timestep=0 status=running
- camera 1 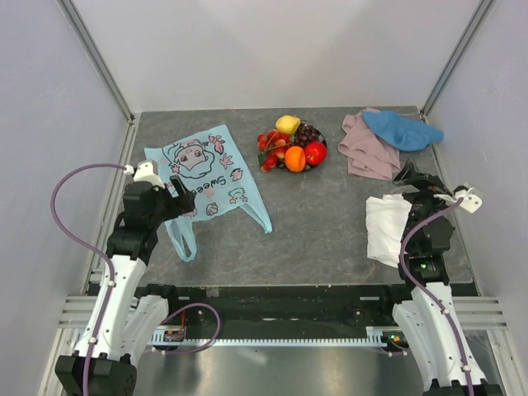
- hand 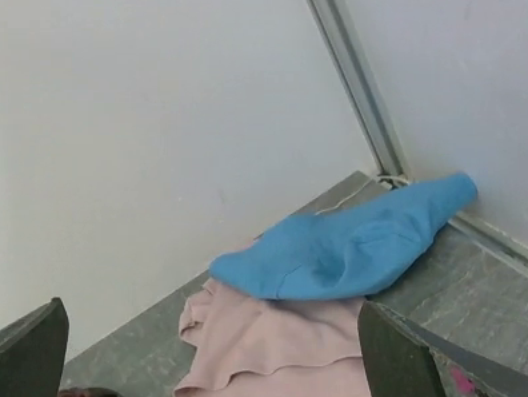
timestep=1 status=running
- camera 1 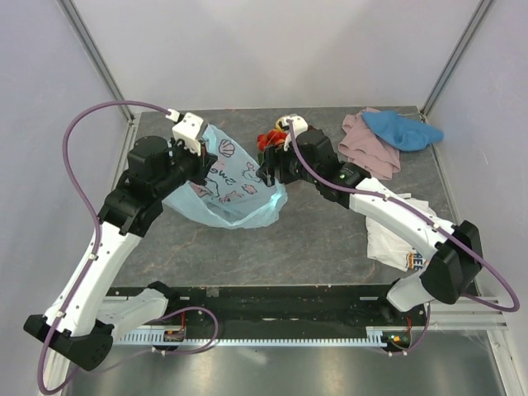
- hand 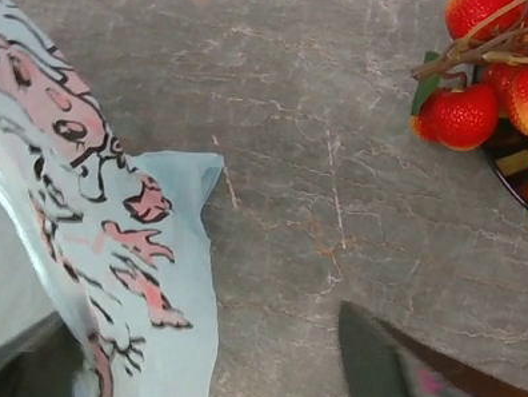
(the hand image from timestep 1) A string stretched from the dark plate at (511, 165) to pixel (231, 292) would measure 20.7 cm.
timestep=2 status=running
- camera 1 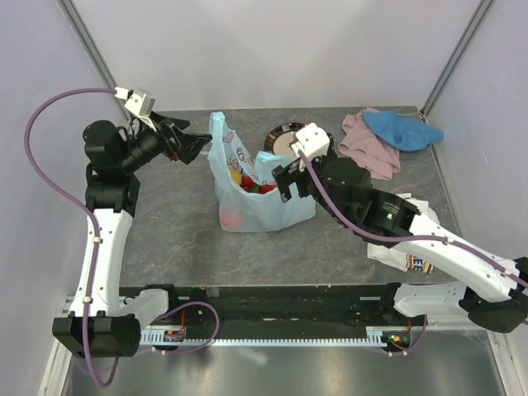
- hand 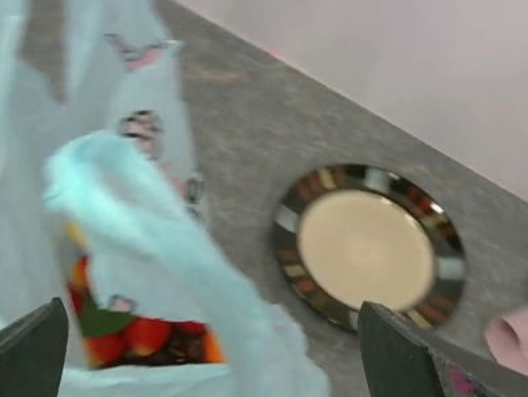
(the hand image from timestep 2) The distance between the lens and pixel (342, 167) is 64.4 cm.
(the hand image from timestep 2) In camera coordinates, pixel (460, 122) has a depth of 69.3 cm.
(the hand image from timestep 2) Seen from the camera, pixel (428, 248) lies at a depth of 61.7 cm.
